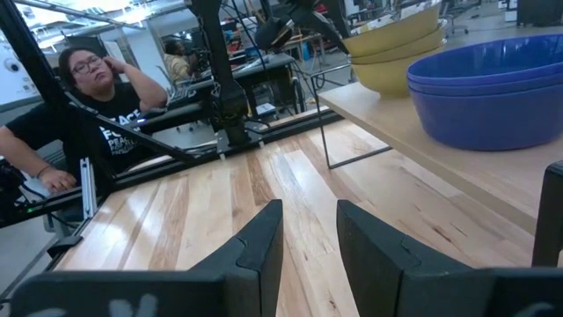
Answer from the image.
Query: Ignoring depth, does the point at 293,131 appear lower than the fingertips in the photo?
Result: No.
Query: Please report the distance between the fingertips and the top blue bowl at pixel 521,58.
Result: 25.5 cm away.
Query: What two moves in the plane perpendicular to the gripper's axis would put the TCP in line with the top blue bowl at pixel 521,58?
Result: The gripper should go 19.2 cm right and 5.3 cm up.
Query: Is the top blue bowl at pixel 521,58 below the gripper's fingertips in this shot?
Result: No.
